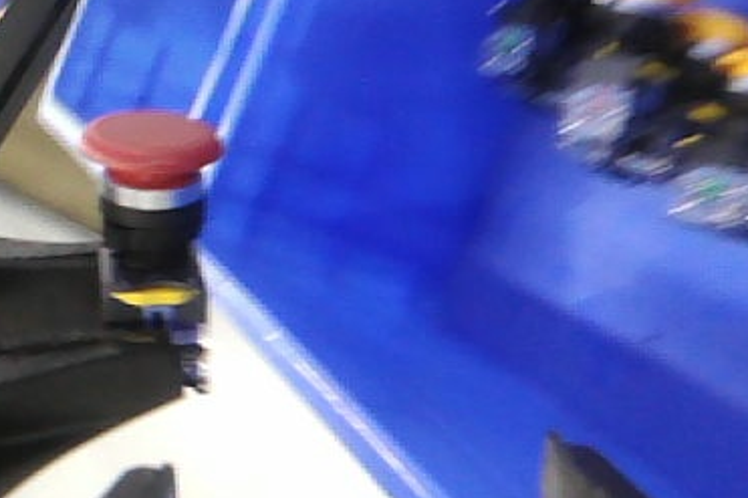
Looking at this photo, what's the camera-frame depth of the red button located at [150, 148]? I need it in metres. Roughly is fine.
0.26 metres.
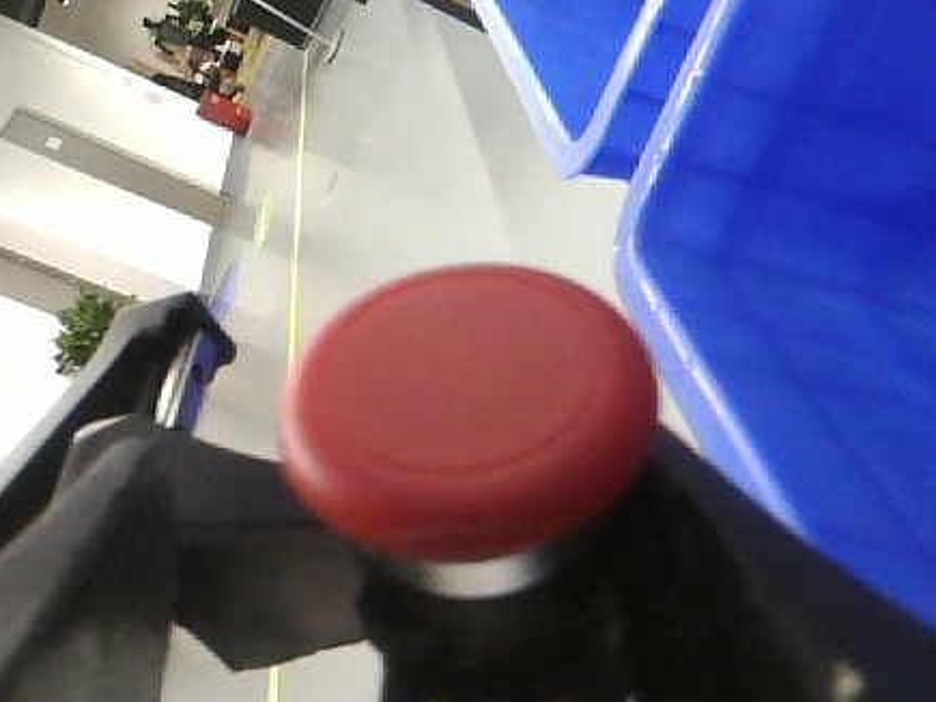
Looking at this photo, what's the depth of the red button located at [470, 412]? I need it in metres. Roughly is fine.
0.10 metres.
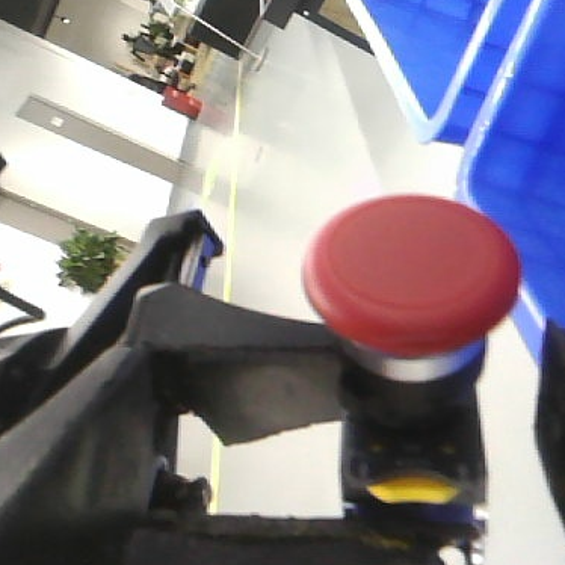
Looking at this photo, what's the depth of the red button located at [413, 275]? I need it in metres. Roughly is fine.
0.13 metres.
